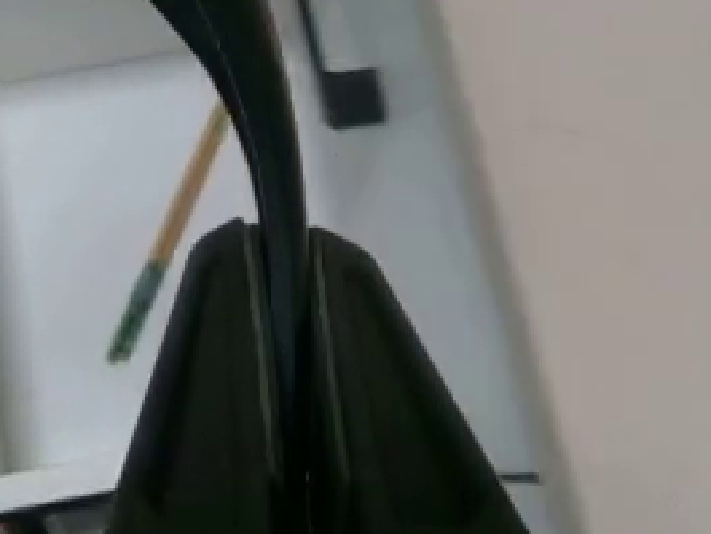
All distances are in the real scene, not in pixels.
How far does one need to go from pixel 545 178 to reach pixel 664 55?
0.158 feet

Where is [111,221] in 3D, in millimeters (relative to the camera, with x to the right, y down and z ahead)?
(-170, -32, 588)

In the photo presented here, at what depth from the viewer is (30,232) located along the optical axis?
0.58 meters

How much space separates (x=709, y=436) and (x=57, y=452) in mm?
453

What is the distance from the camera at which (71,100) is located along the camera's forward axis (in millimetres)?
600

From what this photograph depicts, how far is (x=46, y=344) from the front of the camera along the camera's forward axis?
57.2 centimetres

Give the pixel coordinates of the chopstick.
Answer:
[173, 229]

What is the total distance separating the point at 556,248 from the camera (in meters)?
0.21

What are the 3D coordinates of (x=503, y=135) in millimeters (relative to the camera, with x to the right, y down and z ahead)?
(34, -32, 218)

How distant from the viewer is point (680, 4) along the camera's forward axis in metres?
0.24

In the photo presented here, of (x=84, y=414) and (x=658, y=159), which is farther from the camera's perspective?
(x=84, y=414)

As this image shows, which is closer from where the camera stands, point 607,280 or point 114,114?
point 607,280

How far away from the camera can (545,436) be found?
0.20m

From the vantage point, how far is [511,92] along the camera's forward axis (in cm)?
22.1

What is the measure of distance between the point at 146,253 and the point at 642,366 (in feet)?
1.41

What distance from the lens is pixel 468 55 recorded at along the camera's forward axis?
0.22m

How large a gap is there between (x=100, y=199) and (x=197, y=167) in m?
0.07
